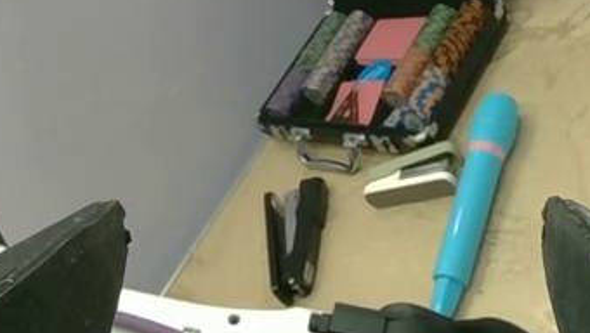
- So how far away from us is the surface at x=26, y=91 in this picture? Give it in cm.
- 85.2cm
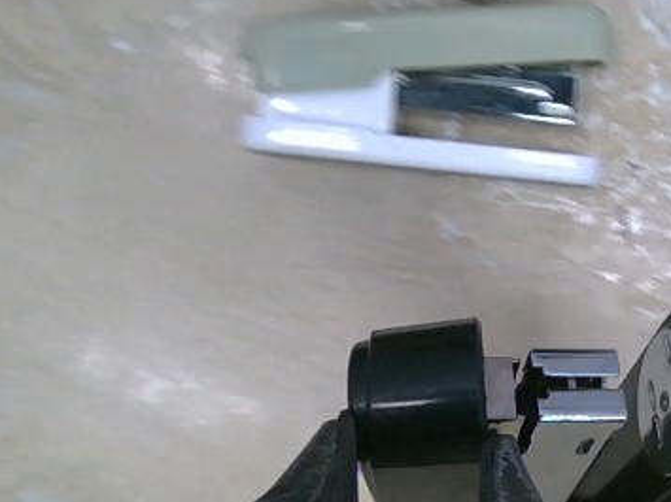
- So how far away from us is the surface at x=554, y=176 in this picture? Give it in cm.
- 22.5cm
